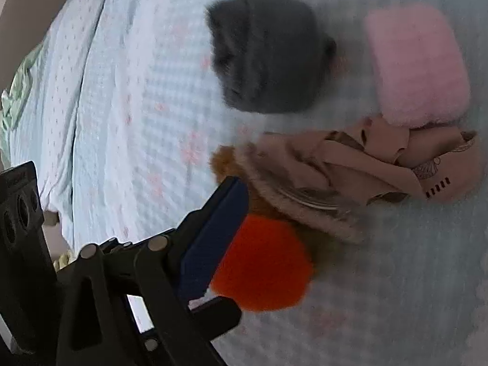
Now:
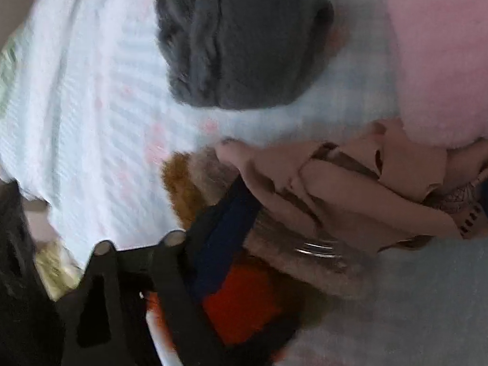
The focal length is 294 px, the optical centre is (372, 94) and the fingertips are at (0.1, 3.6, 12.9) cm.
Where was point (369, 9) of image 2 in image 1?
[361, 45]
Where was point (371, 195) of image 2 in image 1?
[362, 160]
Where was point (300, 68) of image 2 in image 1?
[316, 84]
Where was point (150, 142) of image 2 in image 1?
[187, 147]
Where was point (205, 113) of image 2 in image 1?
[242, 119]
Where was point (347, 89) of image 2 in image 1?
[347, 99]
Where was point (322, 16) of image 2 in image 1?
[329, 50]
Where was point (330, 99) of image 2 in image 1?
[336, 105]
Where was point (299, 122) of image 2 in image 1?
[314, 121]
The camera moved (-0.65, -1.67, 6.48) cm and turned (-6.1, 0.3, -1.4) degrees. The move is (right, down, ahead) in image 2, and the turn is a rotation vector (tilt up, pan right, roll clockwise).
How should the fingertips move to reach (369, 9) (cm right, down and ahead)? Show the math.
Same point in image 1: (361, 45)
Lens distortion: small
With the camera's turn undone = (361, 45) rotated by (6.1, -0.3, 1.4) degrees = (361, 12)
Parallax in x = 361 − 369 = -8 px, too small to triangulate
Depth ≈ 13.7 cm
Right of the camera ≈ -0.2 cm
Down from the camera ≈ -4.1 cm
From the fingertips = (right, down, depth) − fingertips = (-0.2, -4.1, 13.7) − (0.1, 3.6, 12.9) = (-0.3, -7.7, 0.8) cm
Would closing now pinch that exact spot? no
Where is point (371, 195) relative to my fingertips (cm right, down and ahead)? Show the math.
Same point in image 1: (362, 160)
Lens distortion: small
With the camera's turn undone = (362, 160) rotated by (6.1, -0.3, 1.4) degrees = (359, 128)
Parallax in y = 128 − 195 = -67 px
Pixels from centre = 128 − 94 = 34 px
Depth = (focal length × move down − pixels from centre × move ahead) / parallax = (294 × (-1.67) − 34 × 6.48) / (-67) = (-490.98 − 220.32) / (-67) = -711.3 / (-67) = 10.6 cm
Right of the camera ≈ -0.1 cm
Down from the camera ≈ 3.8 cm
From the fingertips = (right, down, depth) − fingertips = (-0.1, 3.8, 10.6) − (0.1, 3.6, 12.9) = (-0.2, 0.2, -2.3) cm
Would closing now pinch that exact spot? yes
